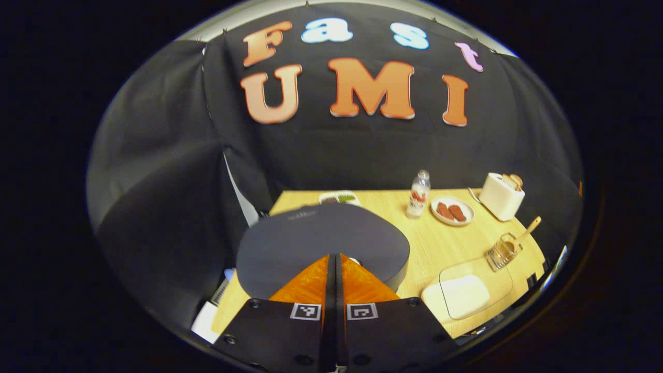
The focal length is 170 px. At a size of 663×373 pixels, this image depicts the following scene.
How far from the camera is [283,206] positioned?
702mm

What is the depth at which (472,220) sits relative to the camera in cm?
46.9

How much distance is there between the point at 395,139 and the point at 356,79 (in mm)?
341

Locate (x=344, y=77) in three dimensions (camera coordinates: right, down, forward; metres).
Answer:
(0.050, -0.511, 0.528)

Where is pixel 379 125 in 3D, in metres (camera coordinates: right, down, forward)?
(0.202, -0.305, 0.627)

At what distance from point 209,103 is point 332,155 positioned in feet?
2.557

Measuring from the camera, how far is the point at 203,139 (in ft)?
2.041

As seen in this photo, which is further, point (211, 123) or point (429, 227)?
point (211, 123)

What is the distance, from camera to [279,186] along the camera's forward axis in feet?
3.049

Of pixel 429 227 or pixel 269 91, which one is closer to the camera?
pixel 429 227

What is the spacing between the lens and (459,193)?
0.698m

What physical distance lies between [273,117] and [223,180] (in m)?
0.498

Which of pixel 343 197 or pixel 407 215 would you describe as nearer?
pixel 407 215

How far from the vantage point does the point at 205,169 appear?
2.166 ft

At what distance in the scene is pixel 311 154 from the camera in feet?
2.471

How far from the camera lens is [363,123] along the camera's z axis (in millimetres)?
634

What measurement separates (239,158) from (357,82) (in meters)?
0.775

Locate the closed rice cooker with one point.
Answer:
(321, 243)
